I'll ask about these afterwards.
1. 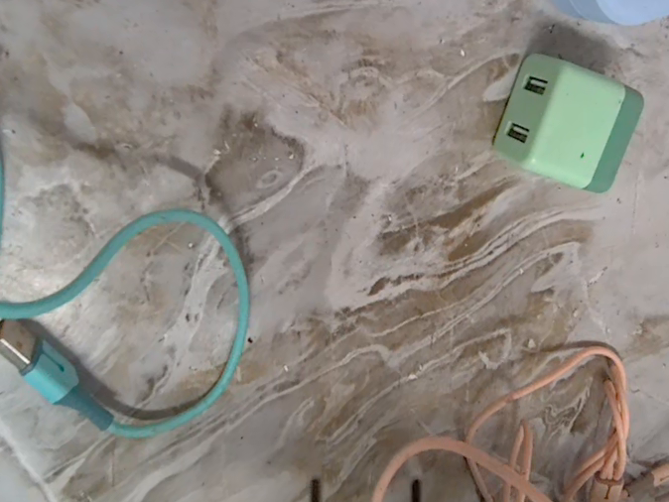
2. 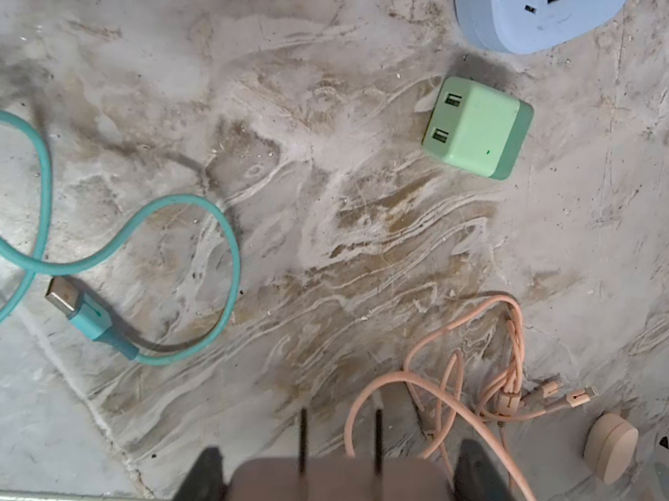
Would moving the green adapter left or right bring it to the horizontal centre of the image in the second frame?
Left
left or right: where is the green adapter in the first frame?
Right
